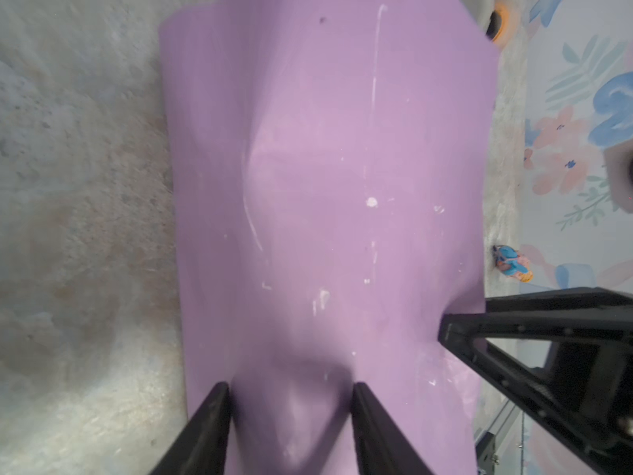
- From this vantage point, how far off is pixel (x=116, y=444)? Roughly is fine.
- 4 inches.
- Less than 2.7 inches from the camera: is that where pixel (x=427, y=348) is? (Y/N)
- N.
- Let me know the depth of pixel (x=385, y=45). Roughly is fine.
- 3 inches.
